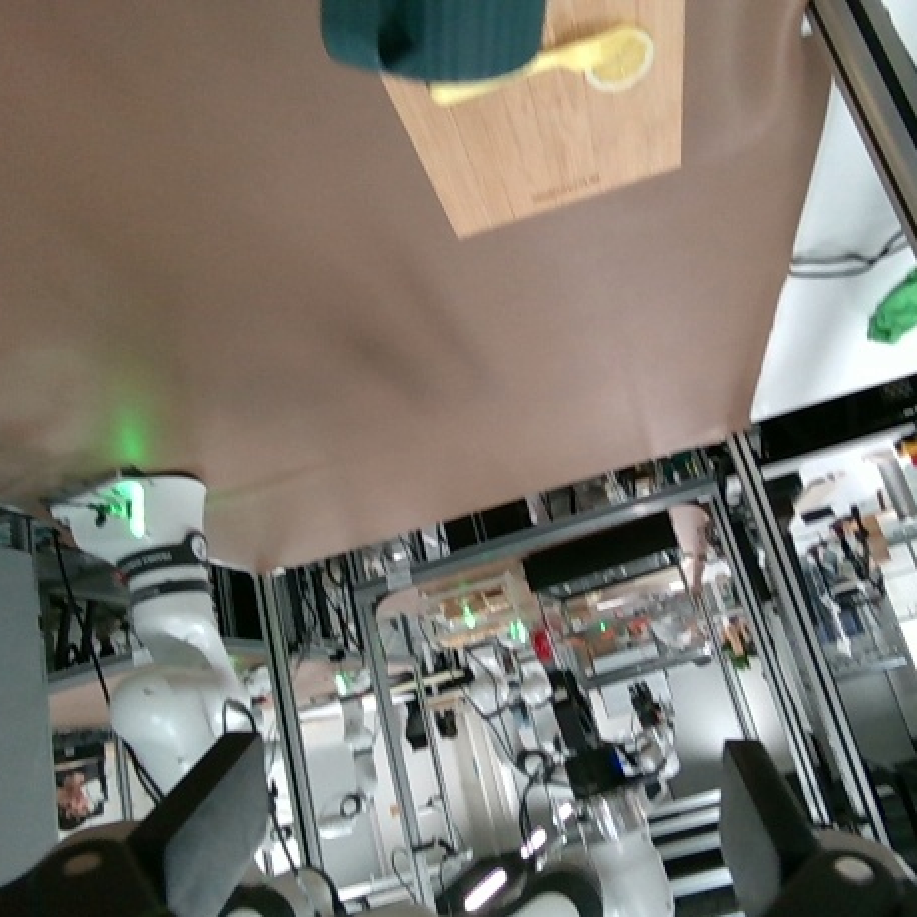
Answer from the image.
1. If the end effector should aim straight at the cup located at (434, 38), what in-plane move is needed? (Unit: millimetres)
25 to the left, 198 up
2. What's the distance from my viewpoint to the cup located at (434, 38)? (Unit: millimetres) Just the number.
246
